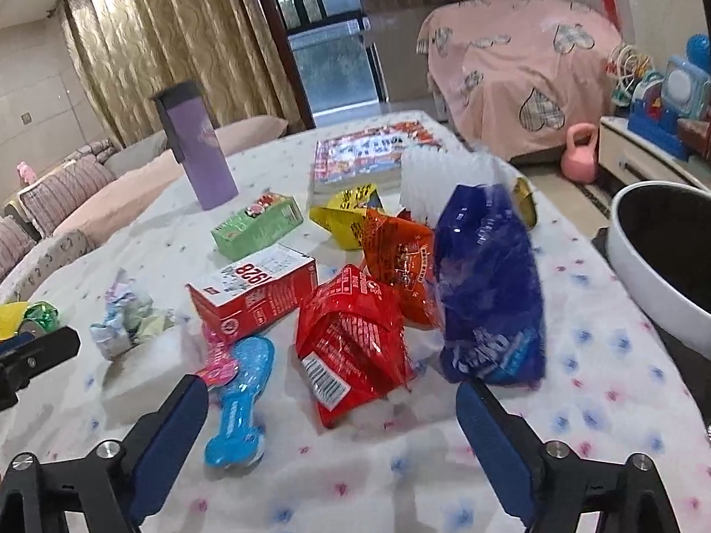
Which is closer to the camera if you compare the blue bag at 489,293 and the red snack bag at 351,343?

the blue bag

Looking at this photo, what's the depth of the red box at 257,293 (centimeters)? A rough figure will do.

22cm

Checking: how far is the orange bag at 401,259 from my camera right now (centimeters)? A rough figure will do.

22cm

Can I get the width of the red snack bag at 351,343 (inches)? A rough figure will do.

2in

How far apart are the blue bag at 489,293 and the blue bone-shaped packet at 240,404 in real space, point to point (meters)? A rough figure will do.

0.14m

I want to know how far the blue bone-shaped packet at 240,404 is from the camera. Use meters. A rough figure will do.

0.18m

